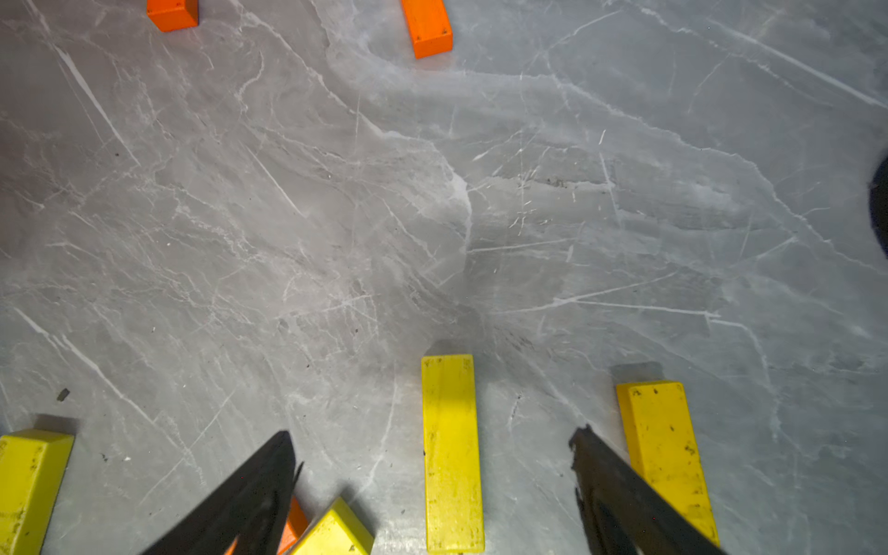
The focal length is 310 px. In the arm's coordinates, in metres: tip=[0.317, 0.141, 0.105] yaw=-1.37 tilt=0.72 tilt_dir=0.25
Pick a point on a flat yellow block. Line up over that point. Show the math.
Flat yellow block: at (451, 451)
Where the gripper would land: (442, 409)
Offset right in the image ≈ 0.005 m
Offset up in the image ≈ -0.019 m
Image right, in the arm's axes = (cos(yaw), sin(yaw)) = (cos(-1.37), sin(-1.37)) = (0.199, -0.980)
Image up, in the arm's axes = (-sin(yaw), cos(yaw)) = (0.980, 0.199)
Move = offset right × image right + offset up × image up = 0.005 × (0.199, -0.980) + (-0.019) × (0.980, 0.199) = (-0.018, -0.009) m
Target = tip + move = (0.317, 0.141) + (-0.018, -0.009) = (0.299, 0.132) m
Length of the move = √((-0.018)² + (-0.009)²) = 0.02012 m
Already lined up (within 0.02 m)? 0.02012 ≥ 0.02, so no
